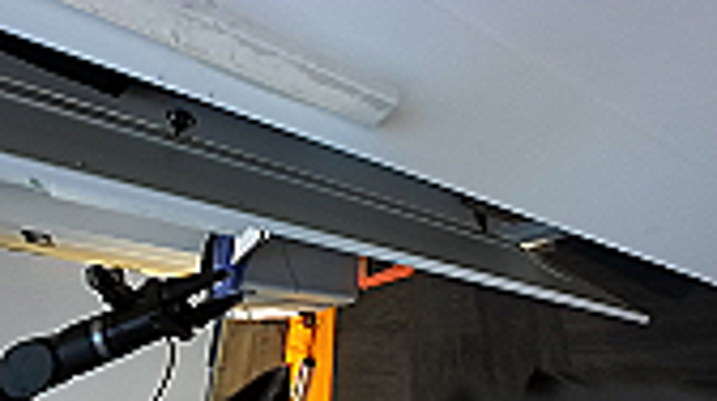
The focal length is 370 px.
Q: How much distance separates the camera from pixel [475, 339], in metres?
A: Around 1.18 m.
Q: Calculate the distance from pixel [561, 356] to pixel [492, 305]. I need it in metres.
A: Around 0.25 m.
Q: What's nearer the camera in this picture, pixel [390, 313] or pixel [561, 356]?
A: Pixel [561, 356].
Q: Compared with pixel [492, 305], is pixel [373, 292] closer to the camera? Yes or no?
A: No.
Q: How far is pixel [428, 356] from where the picture was taken, in metres?
A: Around 1.33 m.
